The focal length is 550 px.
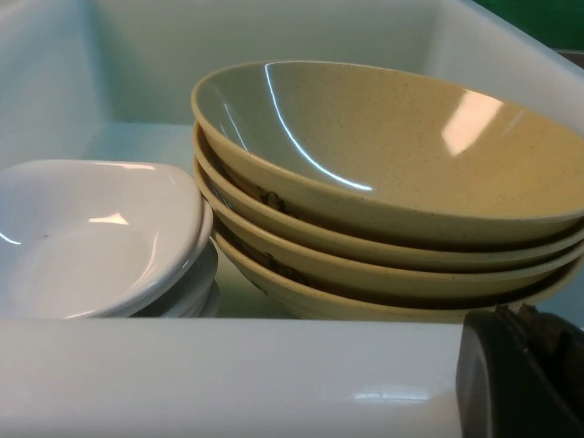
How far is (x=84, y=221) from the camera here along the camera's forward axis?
12.10 inches

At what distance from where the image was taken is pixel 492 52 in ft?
1.479

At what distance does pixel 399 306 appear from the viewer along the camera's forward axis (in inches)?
10.04

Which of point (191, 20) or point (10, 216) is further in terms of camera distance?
point (191, 20)

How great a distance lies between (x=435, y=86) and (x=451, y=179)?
2.78 inches

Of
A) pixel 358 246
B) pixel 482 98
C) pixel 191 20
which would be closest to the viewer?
pixel 358 246

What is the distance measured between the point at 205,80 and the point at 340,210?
13.2 centimetres

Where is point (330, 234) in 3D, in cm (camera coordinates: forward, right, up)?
(24.6, 1.7, -0.7)

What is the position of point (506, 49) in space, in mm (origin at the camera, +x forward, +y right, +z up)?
(427, 166, 131)

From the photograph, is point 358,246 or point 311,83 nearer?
point 358,246

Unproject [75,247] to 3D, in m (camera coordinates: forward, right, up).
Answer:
(0.292, -0.114, -0.015)

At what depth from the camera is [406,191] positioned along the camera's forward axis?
0.375 meters

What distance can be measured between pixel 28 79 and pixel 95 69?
0.161 meters

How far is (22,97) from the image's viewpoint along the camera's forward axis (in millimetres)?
425

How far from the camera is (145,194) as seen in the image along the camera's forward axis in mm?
301

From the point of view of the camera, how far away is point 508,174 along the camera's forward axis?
33.7 centimetres

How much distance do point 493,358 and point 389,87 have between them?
0.324 meters

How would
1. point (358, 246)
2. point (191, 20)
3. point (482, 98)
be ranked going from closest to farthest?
point (358, 246)
point (482, 98)
point (191, 20)

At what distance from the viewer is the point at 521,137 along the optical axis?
34.1cm

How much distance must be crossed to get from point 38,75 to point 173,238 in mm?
275

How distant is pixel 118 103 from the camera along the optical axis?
2.019 ft

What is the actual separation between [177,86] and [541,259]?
18.04 inches
